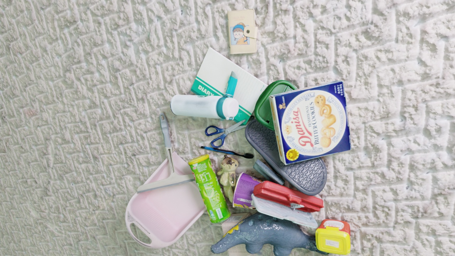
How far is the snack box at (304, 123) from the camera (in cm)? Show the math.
Edges: (274, 130), (346, 115)
Real size across the view ~ 18.7 cm
Size in pixels = sqrt((346 - 274)**2 + (130 - 115)**2) = 74 px
Focal length ~ 330 px
Depth = focal length * real size / size in pixels = 330 * 18.7 / 74 = 83.4 cm
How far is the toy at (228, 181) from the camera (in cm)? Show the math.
Edges: (225, 155), (231, 202)
Real size across the view ~ 15.3 cm
Size in pixels = sqrt((231 - 225)**2 + (202 - 155)**2) = 47 px
Depth = focal length * real size / size in pixels = 330 * 15.3 / 47 = 107.4 cm
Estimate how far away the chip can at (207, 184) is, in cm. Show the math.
Edges: (197, 157), (221, 221)
Real size across the view ~ 22.2 cm
Size in pixels = sqrt((221 - 197)**2 + (221 - 157)**2) = 68 px
Depth = focal length * real size / size in pixels = 330 * 22.2 / 68 = 107.7 cm
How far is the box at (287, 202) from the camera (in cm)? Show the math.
Edges: (253, 189), (319, 210)
Real size across the view ~ 19.2 cm
Size in pixels = sqrt((319 - 253)**2 + (210 - 189)**2) = 69 px
Depth = focal length * real size / size in pixels = 330 * 19.2 / 69 = 91.8 cm
